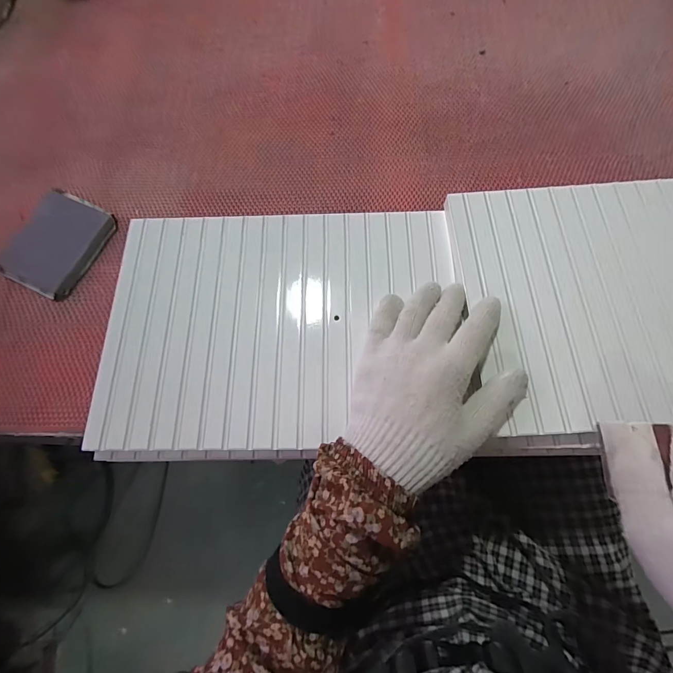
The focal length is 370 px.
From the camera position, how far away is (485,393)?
0.267m

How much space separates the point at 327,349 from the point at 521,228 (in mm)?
704

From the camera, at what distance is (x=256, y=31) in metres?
0.611

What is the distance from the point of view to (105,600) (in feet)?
3.210

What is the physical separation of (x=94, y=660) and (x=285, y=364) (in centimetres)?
115.2

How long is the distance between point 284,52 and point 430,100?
245mm

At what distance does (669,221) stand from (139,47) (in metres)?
0.962

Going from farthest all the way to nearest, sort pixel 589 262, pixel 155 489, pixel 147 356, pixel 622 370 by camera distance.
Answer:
1. pixel 155 489
2. pixel 589 262
3. pixel 622 370
4. pixel 147 356

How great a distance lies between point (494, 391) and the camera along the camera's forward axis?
26.5cm

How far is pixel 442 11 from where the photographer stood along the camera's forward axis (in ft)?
2.004

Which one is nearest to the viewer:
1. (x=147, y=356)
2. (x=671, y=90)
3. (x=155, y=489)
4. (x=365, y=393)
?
(x=365, y=393)

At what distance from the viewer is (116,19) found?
615 mm

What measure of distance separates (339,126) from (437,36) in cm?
23.8

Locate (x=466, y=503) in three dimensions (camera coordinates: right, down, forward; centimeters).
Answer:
(15.0, 19.4, 42.5)

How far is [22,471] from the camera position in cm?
104.4

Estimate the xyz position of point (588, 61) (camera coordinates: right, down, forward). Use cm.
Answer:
(37.7, -41.3, 56.2)

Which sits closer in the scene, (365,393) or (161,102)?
(365,393)

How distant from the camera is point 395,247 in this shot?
1.152ft

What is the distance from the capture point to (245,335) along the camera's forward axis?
12.89 inches

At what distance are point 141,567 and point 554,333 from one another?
3.940 ft

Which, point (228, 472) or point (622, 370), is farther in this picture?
point (228, 472)

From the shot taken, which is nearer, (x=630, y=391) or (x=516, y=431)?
(x=516, y=431)

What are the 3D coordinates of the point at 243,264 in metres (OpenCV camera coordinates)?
(-0.088, -0.068, 0.350)
